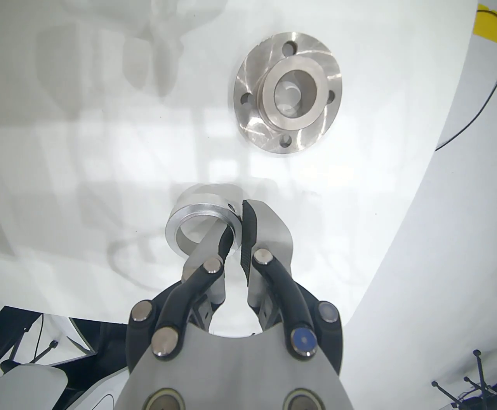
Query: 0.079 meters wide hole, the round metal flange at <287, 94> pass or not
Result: Yes
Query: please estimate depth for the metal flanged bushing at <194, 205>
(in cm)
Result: 11.4 centimeters
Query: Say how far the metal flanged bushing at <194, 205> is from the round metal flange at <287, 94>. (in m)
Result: 0.084 meters
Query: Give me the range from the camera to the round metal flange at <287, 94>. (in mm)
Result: 105 millimeters
